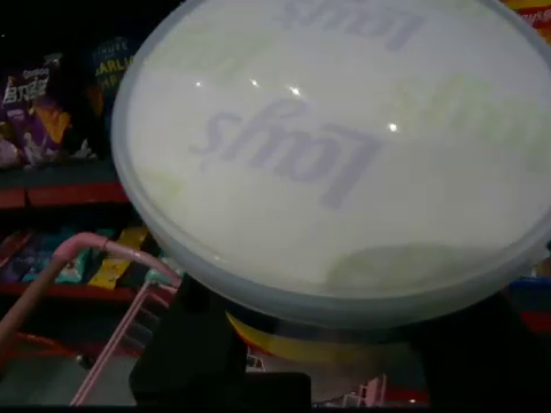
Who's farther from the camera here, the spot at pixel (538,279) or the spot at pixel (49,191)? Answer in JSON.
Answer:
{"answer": "spot at pixel (49,191)"}
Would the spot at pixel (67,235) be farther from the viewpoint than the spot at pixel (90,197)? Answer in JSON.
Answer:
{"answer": true}
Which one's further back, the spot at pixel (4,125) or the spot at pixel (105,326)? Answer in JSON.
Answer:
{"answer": "spot at pixel (105,326)"}
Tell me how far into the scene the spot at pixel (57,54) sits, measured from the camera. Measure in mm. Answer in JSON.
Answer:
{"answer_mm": 919}
